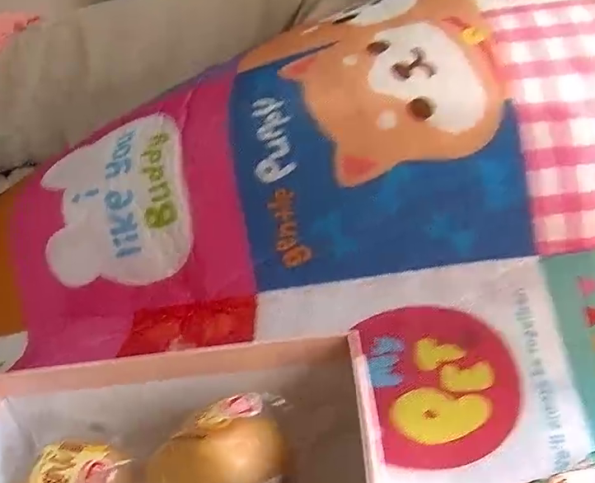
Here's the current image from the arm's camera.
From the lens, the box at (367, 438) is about 0.224 m away.
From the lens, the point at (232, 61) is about 0.518 m away.
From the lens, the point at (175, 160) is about 0.446 m away.
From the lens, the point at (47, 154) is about 1.115 m away.
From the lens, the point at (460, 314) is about 0.388 m away.
